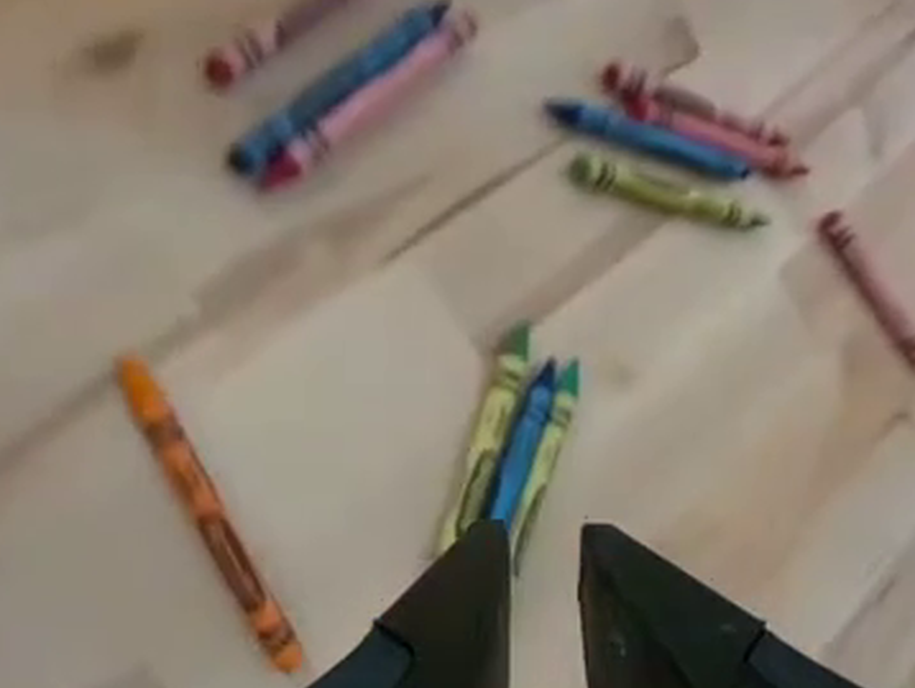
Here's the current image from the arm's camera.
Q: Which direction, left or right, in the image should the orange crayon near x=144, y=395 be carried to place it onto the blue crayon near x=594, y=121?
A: right
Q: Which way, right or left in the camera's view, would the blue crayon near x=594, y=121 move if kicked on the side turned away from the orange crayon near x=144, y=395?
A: left
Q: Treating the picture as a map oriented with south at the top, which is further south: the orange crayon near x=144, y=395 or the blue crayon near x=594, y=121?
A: the blue crayon
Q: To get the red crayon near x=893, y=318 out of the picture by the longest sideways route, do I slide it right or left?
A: left
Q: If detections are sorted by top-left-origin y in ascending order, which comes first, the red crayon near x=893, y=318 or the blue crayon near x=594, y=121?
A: the blue crayon
